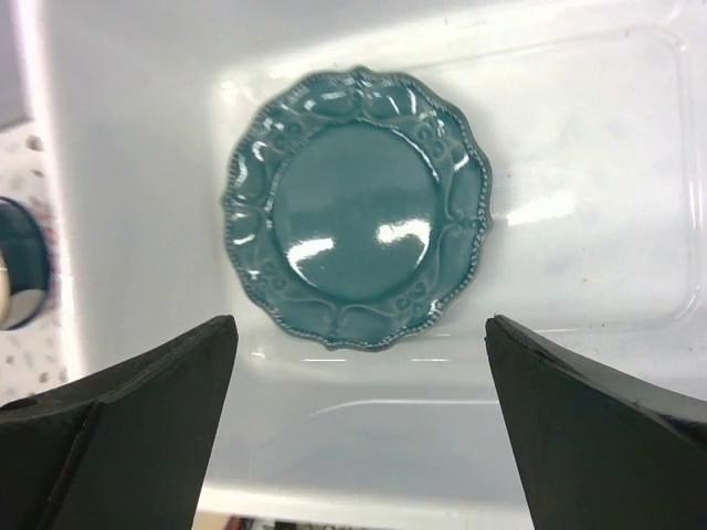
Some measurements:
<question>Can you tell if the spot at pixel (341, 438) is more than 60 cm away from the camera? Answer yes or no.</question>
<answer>No.</answer>
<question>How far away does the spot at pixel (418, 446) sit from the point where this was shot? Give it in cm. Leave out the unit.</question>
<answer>24.9</answer>
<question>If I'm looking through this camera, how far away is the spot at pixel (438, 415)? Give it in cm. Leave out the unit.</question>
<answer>28.0</answer>
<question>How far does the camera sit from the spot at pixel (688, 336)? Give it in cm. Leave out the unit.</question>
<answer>28.4</answer>
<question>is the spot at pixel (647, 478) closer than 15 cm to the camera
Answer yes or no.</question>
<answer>Yes.</answer>
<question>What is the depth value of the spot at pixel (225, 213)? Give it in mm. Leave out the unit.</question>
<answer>347</answer>
